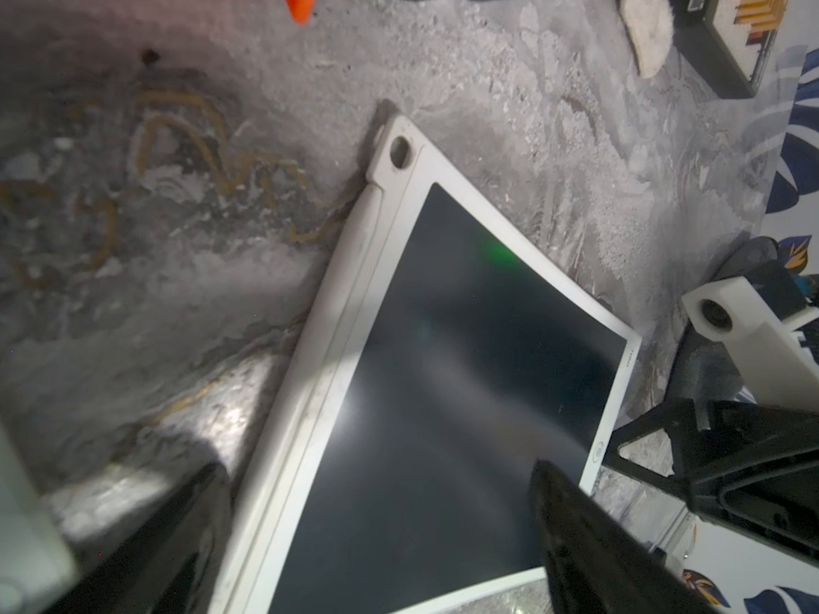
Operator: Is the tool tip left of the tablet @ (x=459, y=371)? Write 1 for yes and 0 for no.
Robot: 1
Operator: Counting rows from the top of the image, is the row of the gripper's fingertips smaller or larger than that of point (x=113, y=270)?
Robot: Larger.
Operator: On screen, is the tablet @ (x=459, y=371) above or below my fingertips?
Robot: Above.
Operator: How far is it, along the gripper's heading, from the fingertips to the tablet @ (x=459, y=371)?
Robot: Approximately 42 mm.
